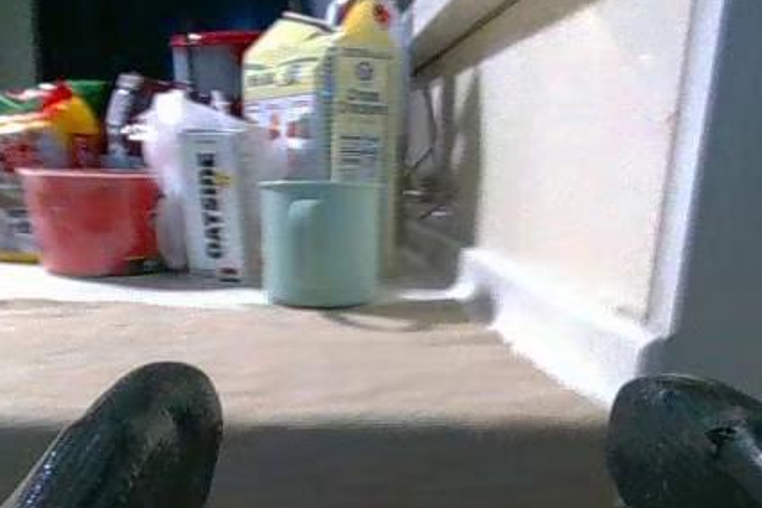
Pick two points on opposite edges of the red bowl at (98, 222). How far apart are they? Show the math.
True span ~ 9.2 cm
Edge pixels: (33, 222), (153, 222)
Span in pixels = 153 - 33 = 120 px
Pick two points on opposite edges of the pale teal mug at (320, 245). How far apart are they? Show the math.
True span ~ 7.3 cm
Edge pixels: (263, 245), (378, 245)
Span in pixels = 378 - 263 = 115 px
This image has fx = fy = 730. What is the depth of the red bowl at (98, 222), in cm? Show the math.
Distance = focal length * true span / span in pixels = 730 * 9.2 / 120 = 56.0 cm
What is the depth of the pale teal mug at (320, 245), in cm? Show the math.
Distance = focal length * true span / span in pixels = 730 * 7.3 / 115 = 46.3 cm
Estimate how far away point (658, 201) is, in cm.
26.8
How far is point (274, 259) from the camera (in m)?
0.46
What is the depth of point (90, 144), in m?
0.66
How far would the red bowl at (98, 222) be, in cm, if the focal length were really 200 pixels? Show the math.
Distance = focal length * true span / span in pixels = 200 * 9.2 / 120 = 15.3 cm
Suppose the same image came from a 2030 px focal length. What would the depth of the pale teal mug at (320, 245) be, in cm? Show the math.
Distance = focal length * true span / span in pixels = 2030 * 7.3 / 115 = 128.9 cm
